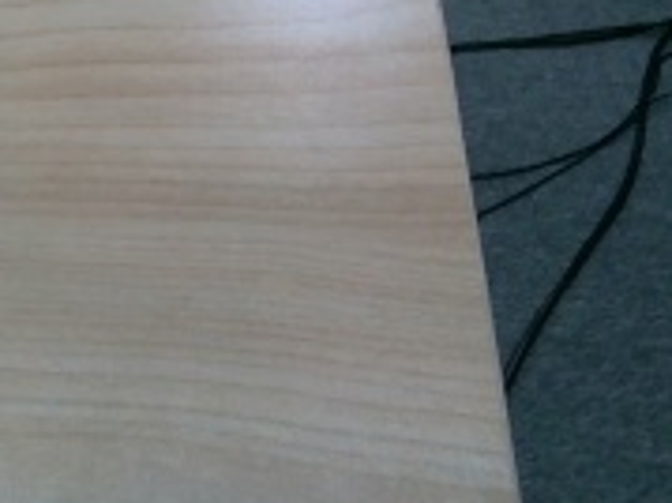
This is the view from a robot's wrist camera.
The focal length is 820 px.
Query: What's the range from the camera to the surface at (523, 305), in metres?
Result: Estimated at 0.913 metres.
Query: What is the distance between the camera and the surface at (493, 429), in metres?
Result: The surface at (493, 429) sits about 0.127 metres away.
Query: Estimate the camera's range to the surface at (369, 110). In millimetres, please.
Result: Close to 163 millimetres.
